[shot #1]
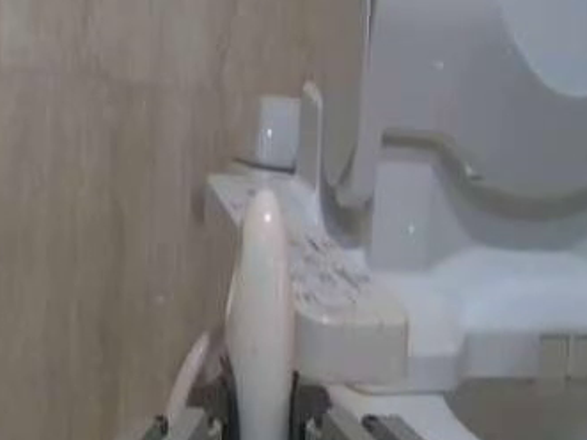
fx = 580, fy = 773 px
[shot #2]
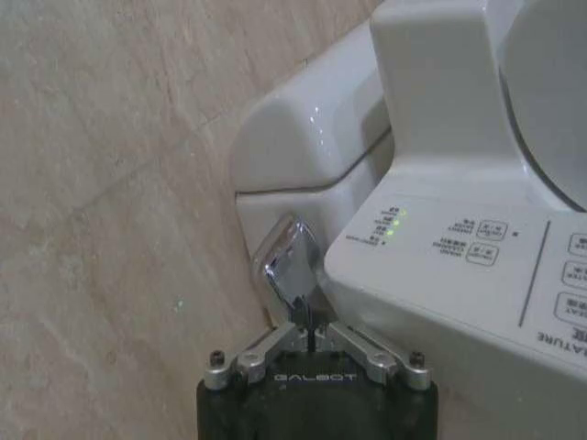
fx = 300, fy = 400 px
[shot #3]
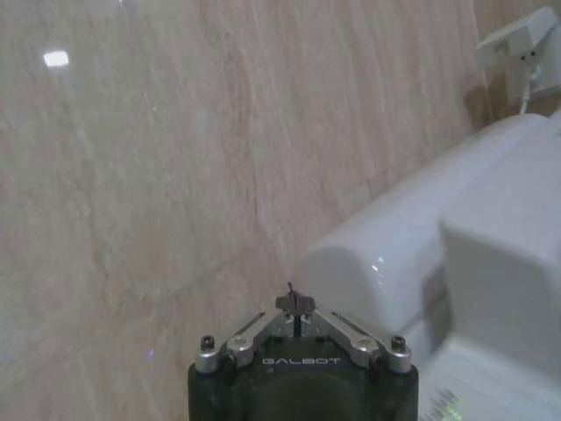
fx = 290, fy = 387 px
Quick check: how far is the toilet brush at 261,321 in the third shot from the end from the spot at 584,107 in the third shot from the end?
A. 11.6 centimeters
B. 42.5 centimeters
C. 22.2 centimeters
B
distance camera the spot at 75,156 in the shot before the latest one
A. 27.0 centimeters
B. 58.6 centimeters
A
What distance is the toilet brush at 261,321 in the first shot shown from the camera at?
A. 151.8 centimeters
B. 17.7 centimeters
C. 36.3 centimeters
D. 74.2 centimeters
B
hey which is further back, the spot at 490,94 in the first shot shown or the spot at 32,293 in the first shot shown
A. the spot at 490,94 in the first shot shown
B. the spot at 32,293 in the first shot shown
B
